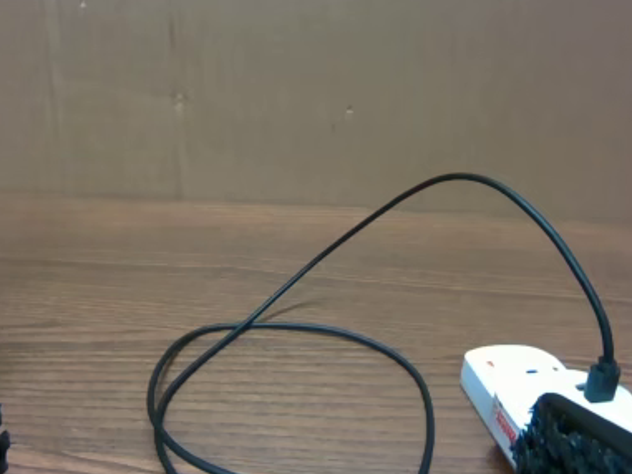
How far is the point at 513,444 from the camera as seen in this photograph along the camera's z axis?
11.44 inches

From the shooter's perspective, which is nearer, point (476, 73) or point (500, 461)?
point (500, 461)

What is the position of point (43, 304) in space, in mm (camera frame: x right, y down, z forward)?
(-228, 57, 434)

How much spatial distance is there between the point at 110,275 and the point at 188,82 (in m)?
0.237

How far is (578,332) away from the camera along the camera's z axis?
0.436 metres

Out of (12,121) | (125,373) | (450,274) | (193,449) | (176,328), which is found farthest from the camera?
(12,121)

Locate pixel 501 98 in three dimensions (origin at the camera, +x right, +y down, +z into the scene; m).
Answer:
(0.194, -0.146, 0.579)

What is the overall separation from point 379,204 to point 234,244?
18.7cm

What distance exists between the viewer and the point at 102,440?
1.027ft

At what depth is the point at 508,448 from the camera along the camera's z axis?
0.974ft

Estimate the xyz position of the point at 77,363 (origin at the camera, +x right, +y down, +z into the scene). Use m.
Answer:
(-0.170, 0.090, 0.370)

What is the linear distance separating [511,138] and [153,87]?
1.302 ft

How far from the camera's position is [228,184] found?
63.2cm

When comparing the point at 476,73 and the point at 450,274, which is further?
the point at 476,73

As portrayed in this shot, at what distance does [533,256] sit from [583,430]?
49.4cm

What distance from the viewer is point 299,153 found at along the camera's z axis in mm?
613

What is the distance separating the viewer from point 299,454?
0.315 m

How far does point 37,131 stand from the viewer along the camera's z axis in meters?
0.611

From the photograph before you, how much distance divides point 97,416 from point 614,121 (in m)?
0.567

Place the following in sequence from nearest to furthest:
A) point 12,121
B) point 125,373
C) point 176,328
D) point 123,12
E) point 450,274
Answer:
point 125,373 → point 176,328 → point 450,274 → point 123,12 → point 12,121

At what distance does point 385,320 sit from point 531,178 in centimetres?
28.8

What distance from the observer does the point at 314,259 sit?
0.500 m

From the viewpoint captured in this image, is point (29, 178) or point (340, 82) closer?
point (340, 82)
